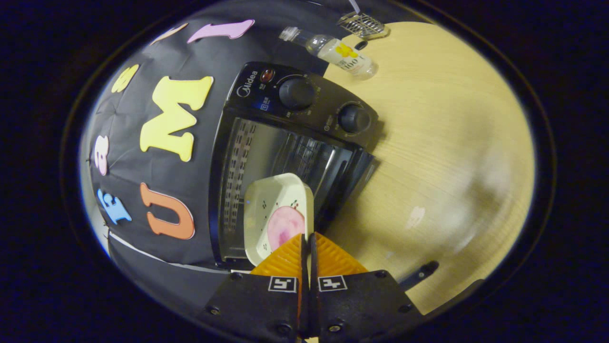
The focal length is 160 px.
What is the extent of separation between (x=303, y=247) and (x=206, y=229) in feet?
2.075

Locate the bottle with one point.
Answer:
[339, 51]

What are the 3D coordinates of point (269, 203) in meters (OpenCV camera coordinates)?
(-0.050, 0.045, 0.208)

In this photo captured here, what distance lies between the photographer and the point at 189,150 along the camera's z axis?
42.9cm

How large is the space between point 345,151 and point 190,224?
68.6 centimetres

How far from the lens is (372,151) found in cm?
21.4

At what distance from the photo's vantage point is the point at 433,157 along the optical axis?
0.415 ft

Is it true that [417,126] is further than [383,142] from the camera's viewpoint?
No

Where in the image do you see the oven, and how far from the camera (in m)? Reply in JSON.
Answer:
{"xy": [305, 95], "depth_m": 0.117}

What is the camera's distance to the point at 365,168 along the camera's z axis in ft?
0.639

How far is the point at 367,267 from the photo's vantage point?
182mm

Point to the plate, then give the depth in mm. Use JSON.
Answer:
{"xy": [276, 195], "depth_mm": 200}

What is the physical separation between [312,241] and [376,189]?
5.16 inches

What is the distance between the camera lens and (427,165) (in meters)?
0.134

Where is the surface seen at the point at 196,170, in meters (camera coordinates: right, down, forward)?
(-0.400, -0.020, 0.456)

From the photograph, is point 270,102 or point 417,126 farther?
point 417,126

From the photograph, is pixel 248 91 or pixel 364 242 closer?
pixel 248 91

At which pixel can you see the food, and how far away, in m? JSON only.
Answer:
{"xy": [284, 227], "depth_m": 0.170}

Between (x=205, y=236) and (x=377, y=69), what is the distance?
0.870m

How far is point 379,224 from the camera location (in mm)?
184

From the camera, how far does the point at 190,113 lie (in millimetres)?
379
